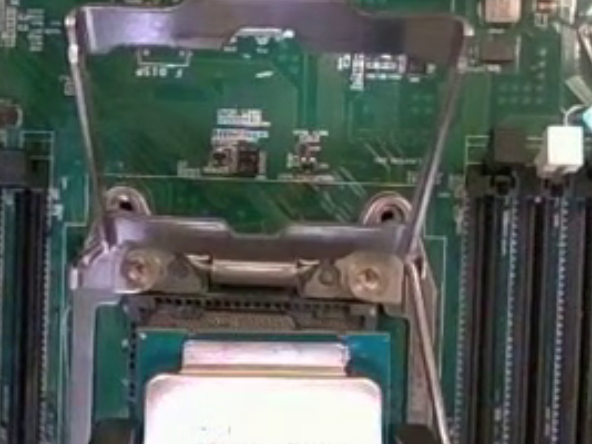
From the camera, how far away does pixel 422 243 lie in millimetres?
185

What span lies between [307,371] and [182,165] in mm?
58

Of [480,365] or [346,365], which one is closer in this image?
[346,365]

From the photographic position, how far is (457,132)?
0.186 metres

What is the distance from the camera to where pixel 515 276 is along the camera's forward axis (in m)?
0.185

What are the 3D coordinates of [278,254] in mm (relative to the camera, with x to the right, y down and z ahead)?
(-4, 6, 179)

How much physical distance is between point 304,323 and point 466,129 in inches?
2.07

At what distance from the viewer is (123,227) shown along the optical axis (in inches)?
6.92

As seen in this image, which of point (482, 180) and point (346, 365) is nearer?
point (346, 365)

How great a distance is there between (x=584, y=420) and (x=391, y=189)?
2.41 inches

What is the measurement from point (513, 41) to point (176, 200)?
7.7 cm

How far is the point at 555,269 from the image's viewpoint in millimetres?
185

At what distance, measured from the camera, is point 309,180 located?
0.606ft

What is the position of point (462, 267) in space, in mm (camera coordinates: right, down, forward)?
(34, 9, 185)

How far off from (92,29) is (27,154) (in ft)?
0.140

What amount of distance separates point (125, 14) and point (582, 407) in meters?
0.123

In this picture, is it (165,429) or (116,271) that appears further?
(116,271)

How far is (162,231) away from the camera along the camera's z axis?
0.177 metres

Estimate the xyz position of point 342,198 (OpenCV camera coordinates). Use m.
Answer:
(0.009, -0.005, 0.185)

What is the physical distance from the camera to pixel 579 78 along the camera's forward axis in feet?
0.614

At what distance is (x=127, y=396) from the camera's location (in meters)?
0.183
